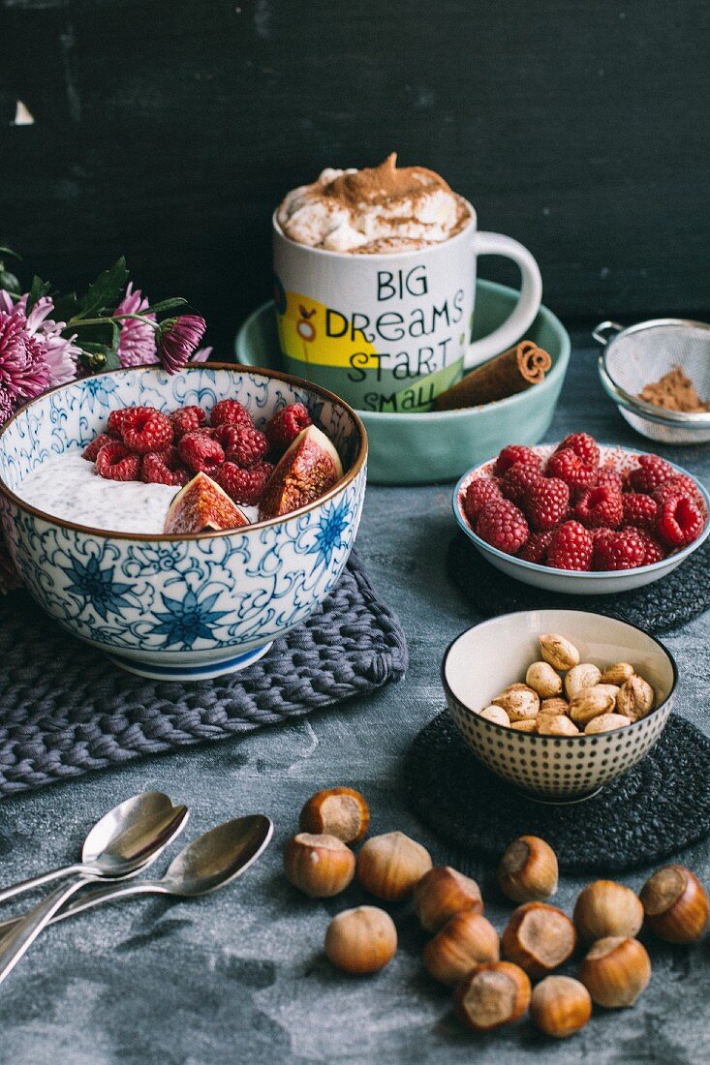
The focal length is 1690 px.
**Compute the real length of the white ceramic mug at (392, 317). (Unit: cm) Answer in JSON.**
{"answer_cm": 11.7}

**How far is the cinnamon stick at (498, 377) from where the picture was taken? (Unit: cm) Answer in JSON.**
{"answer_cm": 75.6}

**Checking: how far is the mint green saucer at (443, 428) from my camera right now? (Unit: cm) Answer in JSON.**
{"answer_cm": 73.6}

**narrower than 4 cm, the cinnamon stick at (498, 377)? Answer in JSON.**
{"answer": true}

**checking depth order, the white ceramic mug at (392, 317) or the sliced fig at (300, 474) nearer the camera? Answer in JSON.**
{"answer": "sliced fig"}

**Using depth, how far is the mint green saucer at (443, 428) from the cinnamon stick at (498, 377)? (Unit: cm) Answer in JSON.**
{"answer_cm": 4.1}

